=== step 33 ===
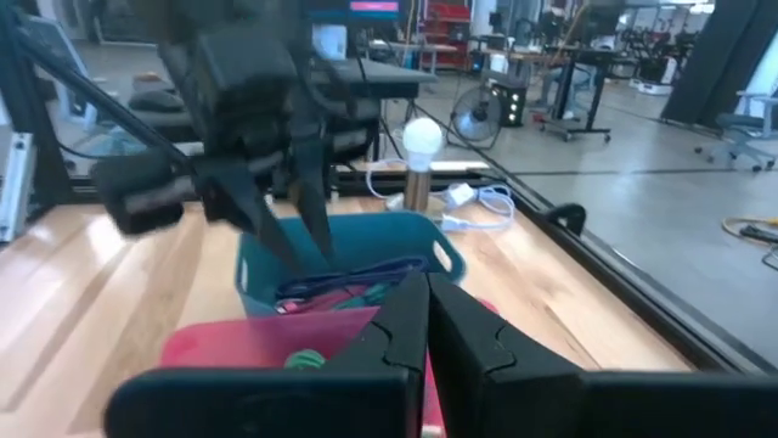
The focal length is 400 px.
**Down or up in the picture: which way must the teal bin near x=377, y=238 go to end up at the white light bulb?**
Up.

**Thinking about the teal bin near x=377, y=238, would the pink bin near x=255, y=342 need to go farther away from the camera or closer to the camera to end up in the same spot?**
Farther.

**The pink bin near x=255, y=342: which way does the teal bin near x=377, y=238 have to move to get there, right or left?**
Left.

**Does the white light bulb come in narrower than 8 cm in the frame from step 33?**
Yep.

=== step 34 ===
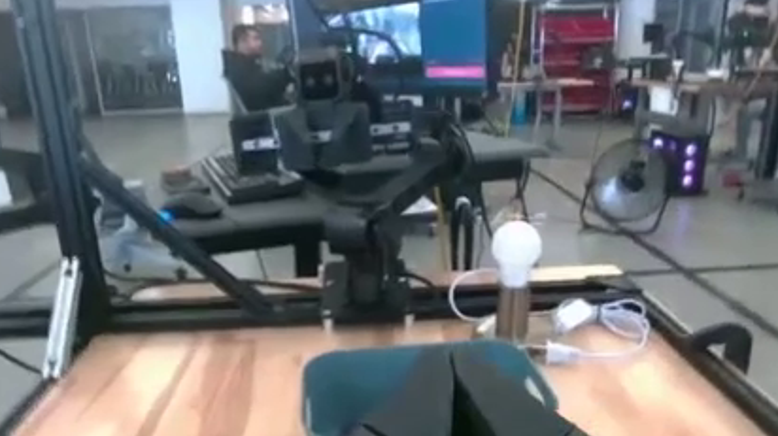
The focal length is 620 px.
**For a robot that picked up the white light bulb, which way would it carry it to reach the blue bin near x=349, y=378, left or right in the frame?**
Left.

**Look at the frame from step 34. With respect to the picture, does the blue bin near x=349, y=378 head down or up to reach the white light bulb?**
Up.

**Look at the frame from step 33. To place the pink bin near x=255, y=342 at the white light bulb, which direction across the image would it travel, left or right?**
Right.

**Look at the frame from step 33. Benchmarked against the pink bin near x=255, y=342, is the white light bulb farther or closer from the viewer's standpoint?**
Farther.

